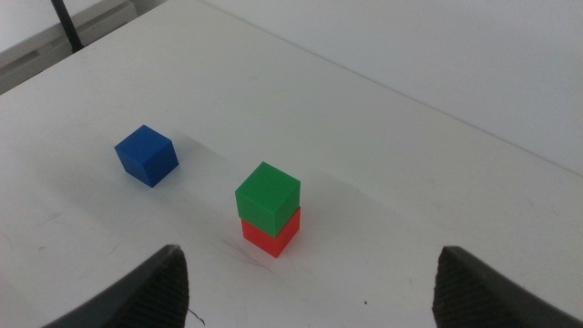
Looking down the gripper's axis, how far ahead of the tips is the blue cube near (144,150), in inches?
15.2
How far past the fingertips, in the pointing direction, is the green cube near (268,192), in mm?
288
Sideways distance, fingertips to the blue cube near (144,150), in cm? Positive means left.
19.0
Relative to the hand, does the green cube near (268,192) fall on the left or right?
left
